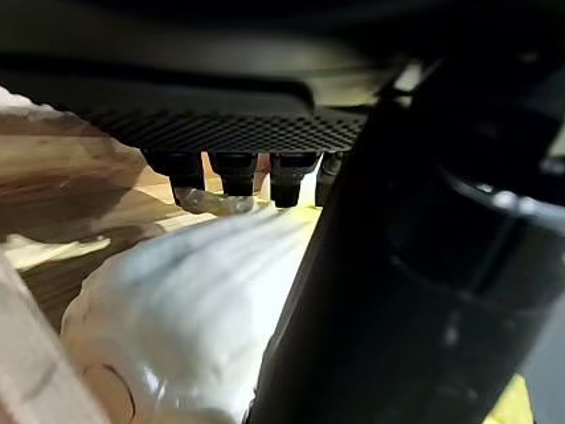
The vector from the surface at (248, 134) to the surface at (130, 43) has a length of 0.03 m.
The z-distance from the camera to the surface at (167, 106) is 0.07 m.
Measured from the camera, the farther of the surface at (130, 43) and the surface at (95, 147) is the surface at (95, 147).
Of the surface at (376, 371) and the surface at (248, 134), the more distant from the viewpoint is the surface at (248, 134).
From where the picture was taken, the surface at (69, 104) is about 0.07 m away.
Measured in 3D, the distance from the surface at (48, 119) to the surface at (69, 104) is 0.03 m.
In this image, the depth of the surface at (48, 119) is roughly 0.09 m.
